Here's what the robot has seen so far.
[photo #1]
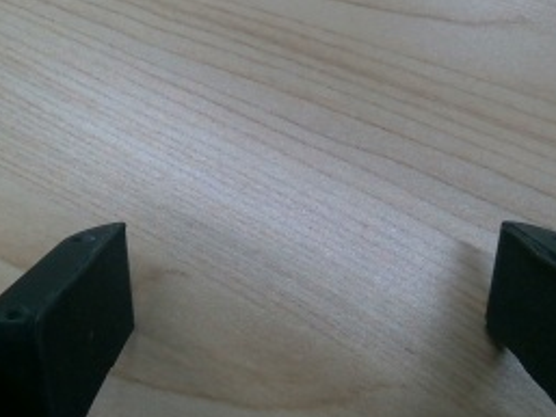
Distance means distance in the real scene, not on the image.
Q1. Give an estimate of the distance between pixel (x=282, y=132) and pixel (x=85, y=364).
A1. about 6.8 cm

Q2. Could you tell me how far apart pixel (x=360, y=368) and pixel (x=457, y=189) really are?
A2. about 4.6 cm

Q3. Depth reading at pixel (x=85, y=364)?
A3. about 7.0 cm

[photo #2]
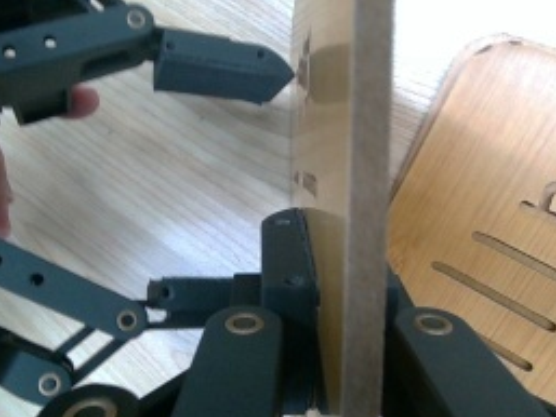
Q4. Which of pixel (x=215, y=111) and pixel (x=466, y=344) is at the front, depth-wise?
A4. pixel (x=466, y=344)

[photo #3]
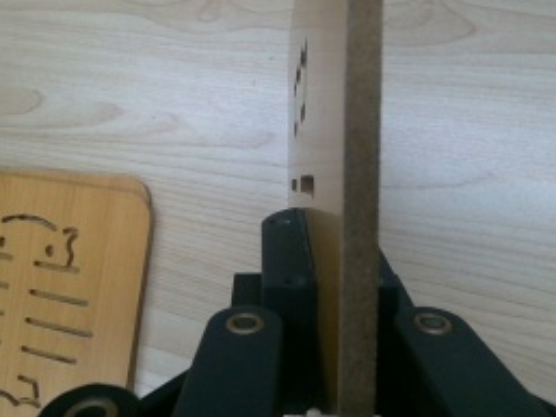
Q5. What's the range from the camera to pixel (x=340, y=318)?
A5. about 6.1 cm

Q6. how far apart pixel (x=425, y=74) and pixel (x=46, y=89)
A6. about 19.8 cm

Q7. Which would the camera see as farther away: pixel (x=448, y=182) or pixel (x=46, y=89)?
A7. pixel (x=46, y=89)

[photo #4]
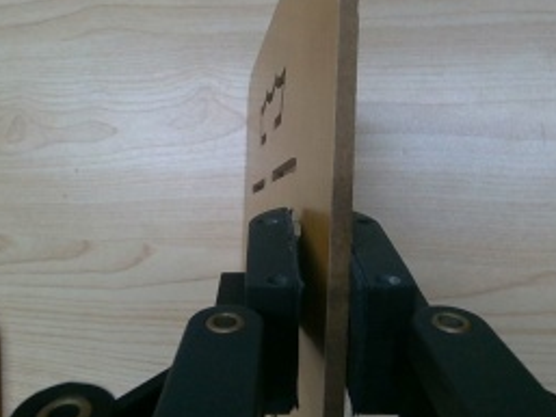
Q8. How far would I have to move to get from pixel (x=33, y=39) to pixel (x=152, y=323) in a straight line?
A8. about 15.9 cm

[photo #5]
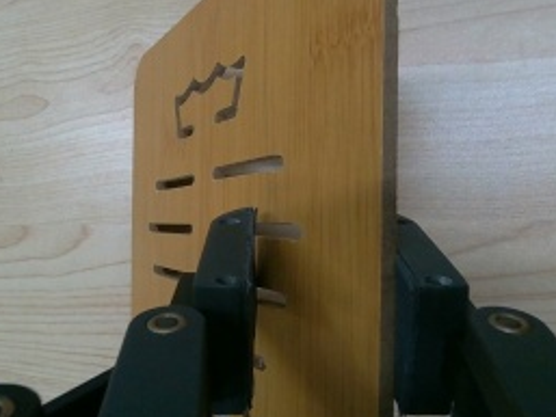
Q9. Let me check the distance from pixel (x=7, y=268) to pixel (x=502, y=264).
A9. about 20.9 cm

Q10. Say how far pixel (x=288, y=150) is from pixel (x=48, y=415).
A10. about 5.8 cm

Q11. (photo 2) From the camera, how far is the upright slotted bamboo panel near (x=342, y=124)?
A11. about 6.3 cm

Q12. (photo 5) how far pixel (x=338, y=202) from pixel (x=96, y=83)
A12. about 16.2 cm

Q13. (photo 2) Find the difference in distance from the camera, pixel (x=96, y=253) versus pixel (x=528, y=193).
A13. about 8.7 cm

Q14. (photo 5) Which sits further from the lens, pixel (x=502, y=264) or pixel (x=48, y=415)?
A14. pixel (x=502, y=264)

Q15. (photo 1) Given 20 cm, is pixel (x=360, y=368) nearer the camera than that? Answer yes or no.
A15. yes

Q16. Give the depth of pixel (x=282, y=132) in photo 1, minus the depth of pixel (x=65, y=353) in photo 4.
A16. -11.9 cm

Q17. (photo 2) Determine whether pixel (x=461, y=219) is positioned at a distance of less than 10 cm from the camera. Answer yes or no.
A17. no

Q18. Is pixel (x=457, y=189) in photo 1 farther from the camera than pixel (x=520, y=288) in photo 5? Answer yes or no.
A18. no

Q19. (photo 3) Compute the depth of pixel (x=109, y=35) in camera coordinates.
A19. about 25.0 cm

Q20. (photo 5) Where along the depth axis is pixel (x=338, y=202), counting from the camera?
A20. about 7.9 cm

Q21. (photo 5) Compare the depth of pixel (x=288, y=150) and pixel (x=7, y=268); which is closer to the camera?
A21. pixel (x=288, y=150)

